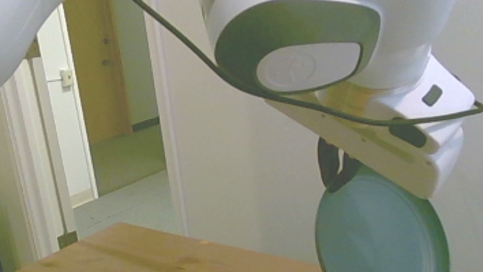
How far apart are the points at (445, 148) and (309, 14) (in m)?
0.188
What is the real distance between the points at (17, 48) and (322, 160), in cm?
34.9
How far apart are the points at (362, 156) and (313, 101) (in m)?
0.070
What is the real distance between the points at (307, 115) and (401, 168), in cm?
10.2
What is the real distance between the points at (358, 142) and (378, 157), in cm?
2.3
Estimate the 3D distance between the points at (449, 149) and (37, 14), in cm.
33.8
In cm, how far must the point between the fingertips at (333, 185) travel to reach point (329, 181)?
2.1
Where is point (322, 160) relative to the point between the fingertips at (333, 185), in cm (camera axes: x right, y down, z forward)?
-2.2, -2.8, -3.9
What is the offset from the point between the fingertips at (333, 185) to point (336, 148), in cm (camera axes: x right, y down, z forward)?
-1.5, -4.1, -7.2
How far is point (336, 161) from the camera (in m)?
0.574
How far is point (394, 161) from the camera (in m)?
0.485
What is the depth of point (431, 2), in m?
0.346
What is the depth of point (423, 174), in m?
0.469
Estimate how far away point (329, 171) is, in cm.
58.4
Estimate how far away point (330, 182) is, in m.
0.611
